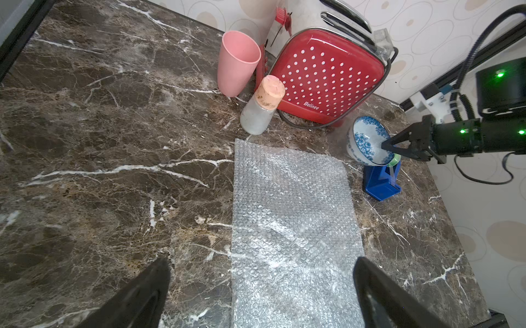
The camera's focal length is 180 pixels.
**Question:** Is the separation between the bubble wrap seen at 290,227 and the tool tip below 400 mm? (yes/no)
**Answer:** yes

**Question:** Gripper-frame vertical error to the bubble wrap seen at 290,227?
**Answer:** down 182 mm

